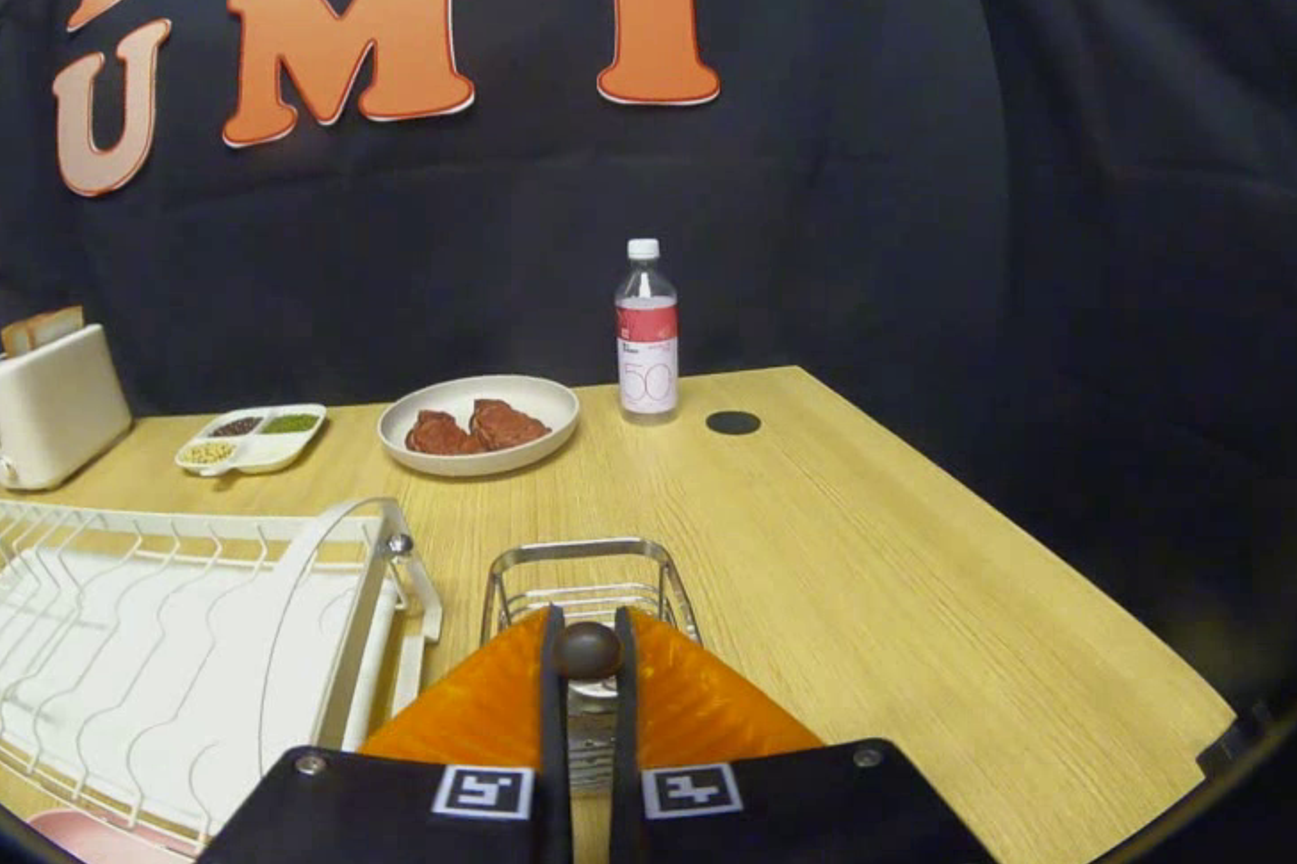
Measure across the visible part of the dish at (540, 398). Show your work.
True size: about 19.1 cm
Edge pixels: (381, 437), (577, 415)
Apparent size = sqrt((577 - 381)^2 + (437 - 415)^2) = 197 px
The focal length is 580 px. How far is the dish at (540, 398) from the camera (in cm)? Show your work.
Depth = focal length * true size / apparent size = 580 * 19.1 / 197 = 56.2 cm
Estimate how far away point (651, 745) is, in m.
0.08
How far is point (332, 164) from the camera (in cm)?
63.9
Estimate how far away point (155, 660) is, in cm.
22.2
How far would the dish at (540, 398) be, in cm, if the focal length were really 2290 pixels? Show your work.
Depth = focal length * true size / apparent size = 2290 * 19.1 / 197 = 222.0 cm
